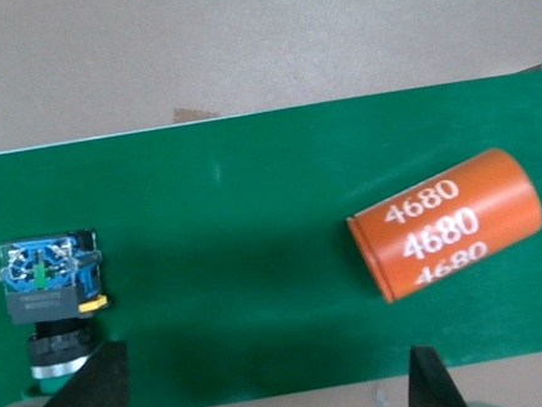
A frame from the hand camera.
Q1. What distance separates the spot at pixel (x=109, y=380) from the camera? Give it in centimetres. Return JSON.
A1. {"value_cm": 14.2}

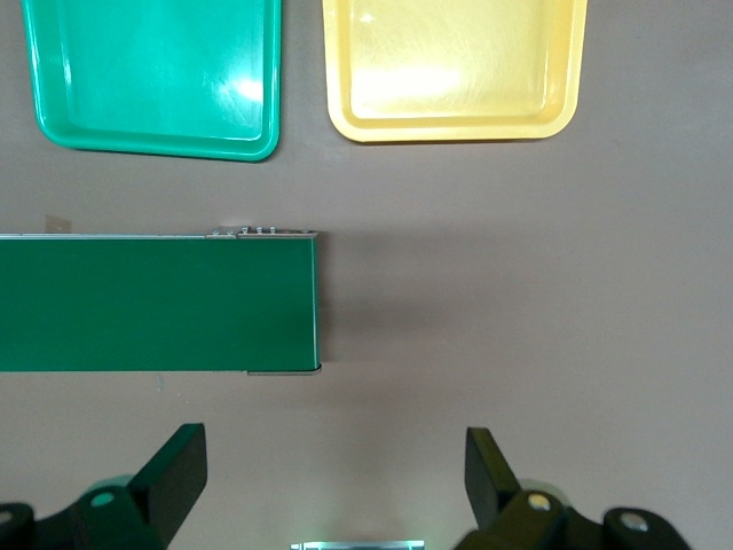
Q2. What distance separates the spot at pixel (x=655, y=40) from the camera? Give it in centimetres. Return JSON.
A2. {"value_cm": 47.7}

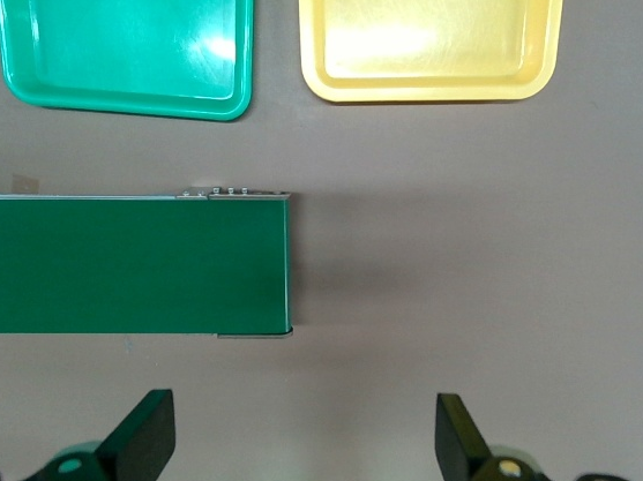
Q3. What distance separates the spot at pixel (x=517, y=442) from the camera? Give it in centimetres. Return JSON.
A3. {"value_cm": 61.2}

